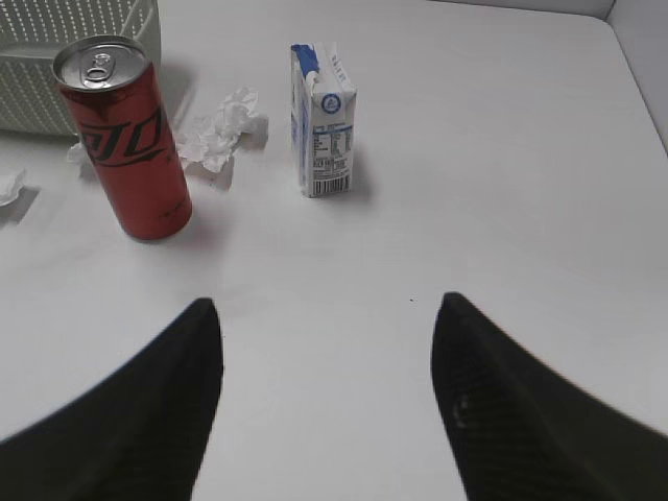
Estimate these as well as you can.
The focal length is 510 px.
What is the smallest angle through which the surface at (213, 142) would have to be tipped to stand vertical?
87°
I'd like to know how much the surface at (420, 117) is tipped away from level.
0°
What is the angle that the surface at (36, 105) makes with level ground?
80°
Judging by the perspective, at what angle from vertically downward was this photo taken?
37°
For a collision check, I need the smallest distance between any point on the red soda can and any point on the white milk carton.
9 centimeters
